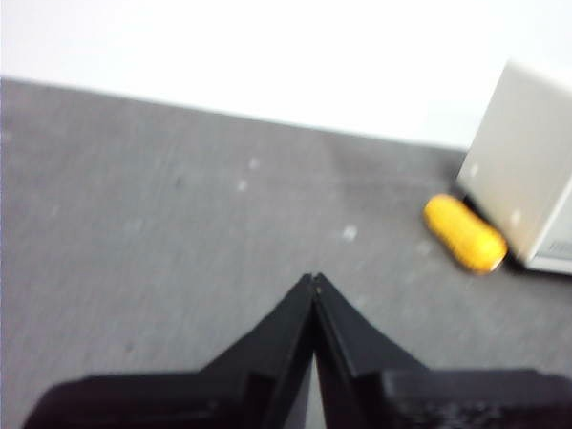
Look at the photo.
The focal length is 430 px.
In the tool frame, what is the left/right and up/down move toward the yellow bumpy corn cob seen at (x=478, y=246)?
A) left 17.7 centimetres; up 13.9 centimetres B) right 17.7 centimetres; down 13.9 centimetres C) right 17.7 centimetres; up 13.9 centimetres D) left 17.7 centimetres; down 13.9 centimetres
B

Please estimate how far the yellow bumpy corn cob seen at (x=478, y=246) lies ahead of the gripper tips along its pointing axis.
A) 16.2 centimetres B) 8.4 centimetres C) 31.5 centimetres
C

